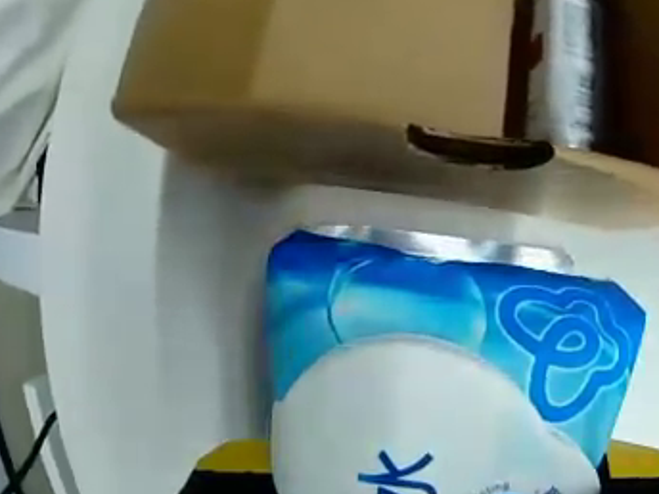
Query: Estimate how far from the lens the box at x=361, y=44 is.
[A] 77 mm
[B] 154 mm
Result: B
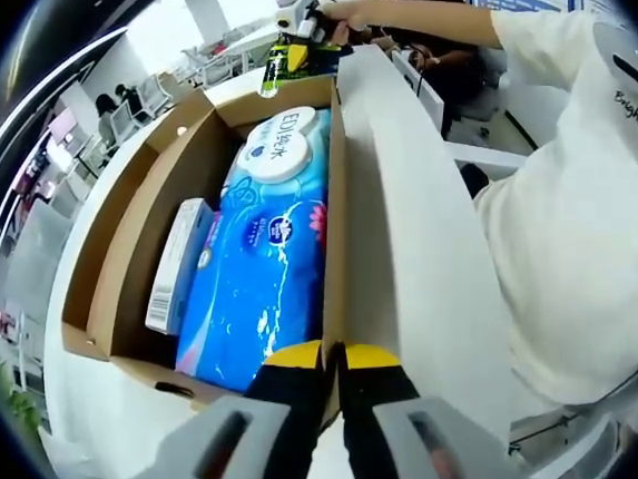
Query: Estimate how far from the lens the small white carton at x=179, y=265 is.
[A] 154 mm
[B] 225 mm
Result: A
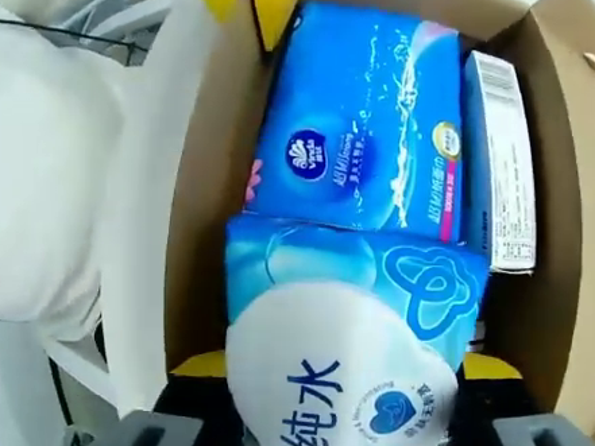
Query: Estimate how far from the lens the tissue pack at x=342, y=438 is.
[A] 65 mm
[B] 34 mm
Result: A
